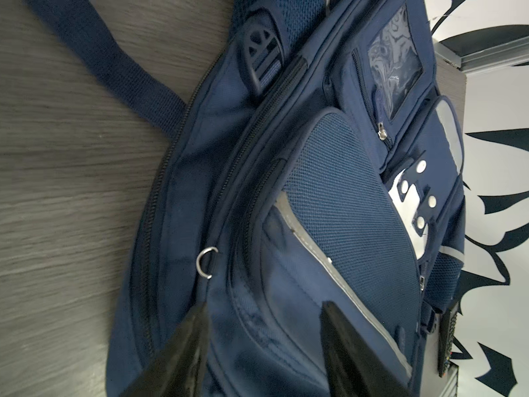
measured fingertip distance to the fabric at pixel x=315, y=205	7.6cm
